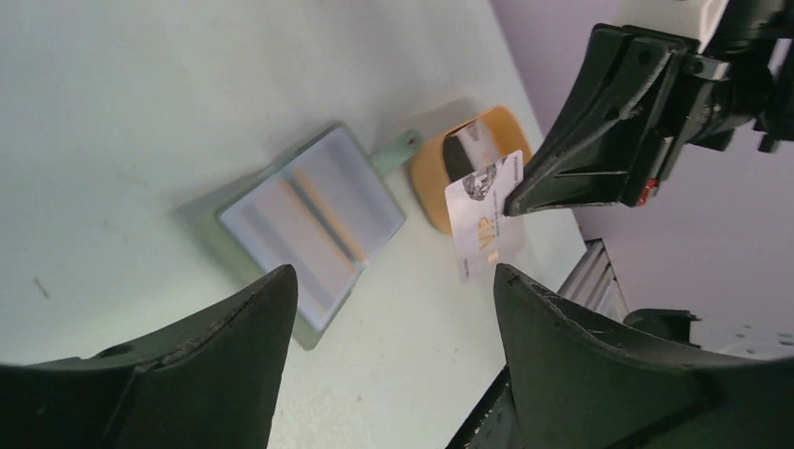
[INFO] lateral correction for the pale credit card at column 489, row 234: Right
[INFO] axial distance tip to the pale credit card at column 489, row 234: 7.7 cm
